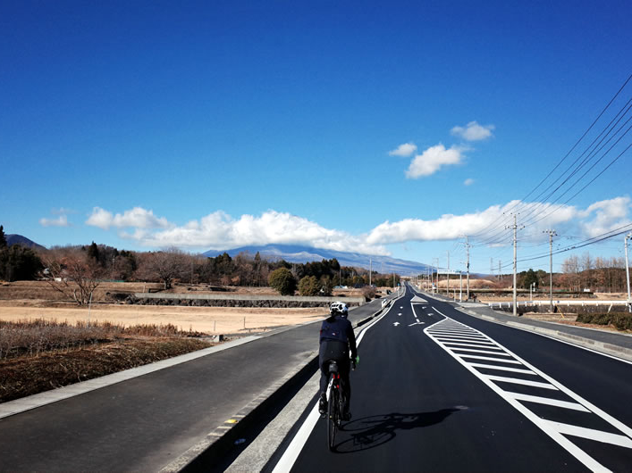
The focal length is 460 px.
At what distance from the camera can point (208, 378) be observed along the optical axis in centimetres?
953

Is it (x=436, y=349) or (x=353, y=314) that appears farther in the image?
(x=353, y=314)

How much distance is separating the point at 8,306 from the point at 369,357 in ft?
191

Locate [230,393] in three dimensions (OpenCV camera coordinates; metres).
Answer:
(-1.57, 2.87, 8.29)

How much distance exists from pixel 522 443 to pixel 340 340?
2677 millimetres

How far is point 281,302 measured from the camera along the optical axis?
254 ft

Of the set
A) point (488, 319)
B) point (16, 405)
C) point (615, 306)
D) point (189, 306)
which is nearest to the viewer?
point (16, 405)

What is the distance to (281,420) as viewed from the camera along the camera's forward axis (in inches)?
281

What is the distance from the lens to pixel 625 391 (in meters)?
9.56

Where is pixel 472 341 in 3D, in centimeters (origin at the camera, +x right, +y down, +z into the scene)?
(665, 448, 1946)

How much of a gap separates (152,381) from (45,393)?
1.89 m

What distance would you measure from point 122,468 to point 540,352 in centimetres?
1533

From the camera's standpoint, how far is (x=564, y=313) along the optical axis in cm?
5287

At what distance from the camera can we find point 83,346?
581 inches

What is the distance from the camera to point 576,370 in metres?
12.2

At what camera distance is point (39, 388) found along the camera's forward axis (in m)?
8.18

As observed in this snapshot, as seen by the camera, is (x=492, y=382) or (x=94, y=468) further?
(x=492, y=382)

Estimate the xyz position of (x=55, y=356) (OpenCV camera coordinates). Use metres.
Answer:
(-6.68, 3.09, 11.61)

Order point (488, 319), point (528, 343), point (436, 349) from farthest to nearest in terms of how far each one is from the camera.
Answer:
point (488, 319) → point (528, 343) → point (436, 349)

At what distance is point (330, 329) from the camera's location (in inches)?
252

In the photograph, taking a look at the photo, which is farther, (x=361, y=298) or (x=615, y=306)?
(x=361, y=298)

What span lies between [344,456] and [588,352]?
15183 millimetres

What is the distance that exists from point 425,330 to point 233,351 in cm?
1491
